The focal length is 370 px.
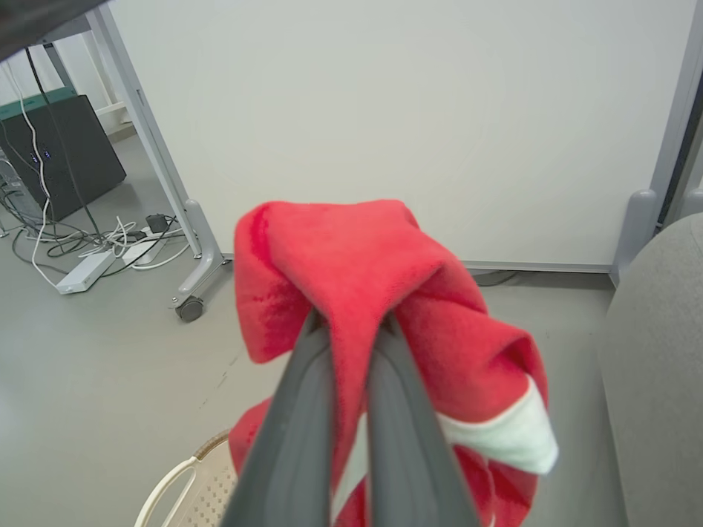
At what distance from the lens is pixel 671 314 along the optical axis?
325mm

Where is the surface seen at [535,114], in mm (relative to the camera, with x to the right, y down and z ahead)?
(303, -246, 586)

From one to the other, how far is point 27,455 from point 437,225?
3.010 feet

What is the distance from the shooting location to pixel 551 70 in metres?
0.54

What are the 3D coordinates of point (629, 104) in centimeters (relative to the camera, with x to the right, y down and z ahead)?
(43.0, -24.7, 53.8)

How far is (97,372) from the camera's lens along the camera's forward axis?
814mm

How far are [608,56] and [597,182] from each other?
0.20 meters

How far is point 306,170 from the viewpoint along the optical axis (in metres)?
0.77

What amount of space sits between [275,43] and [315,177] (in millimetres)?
257

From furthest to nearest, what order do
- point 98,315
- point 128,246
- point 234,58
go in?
point 128,246 > point 98,315 > point 234,58

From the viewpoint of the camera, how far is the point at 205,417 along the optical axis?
668 millimetres

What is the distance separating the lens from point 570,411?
564 mm

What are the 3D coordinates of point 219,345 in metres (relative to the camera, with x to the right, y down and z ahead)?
(-0.300, 0.186, 0.820)

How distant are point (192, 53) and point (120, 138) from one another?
2760mm

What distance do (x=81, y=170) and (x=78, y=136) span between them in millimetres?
175

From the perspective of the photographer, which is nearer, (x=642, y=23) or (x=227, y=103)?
(x=642, y=23)

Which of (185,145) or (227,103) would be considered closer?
(227,103)

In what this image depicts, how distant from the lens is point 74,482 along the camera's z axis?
601mm

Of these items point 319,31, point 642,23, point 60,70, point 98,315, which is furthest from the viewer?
point 60,70

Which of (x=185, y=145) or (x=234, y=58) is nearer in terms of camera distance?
(x=234, y=58)

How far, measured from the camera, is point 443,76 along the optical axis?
590 millimetres

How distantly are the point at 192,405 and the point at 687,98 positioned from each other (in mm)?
981

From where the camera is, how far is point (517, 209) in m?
0.69
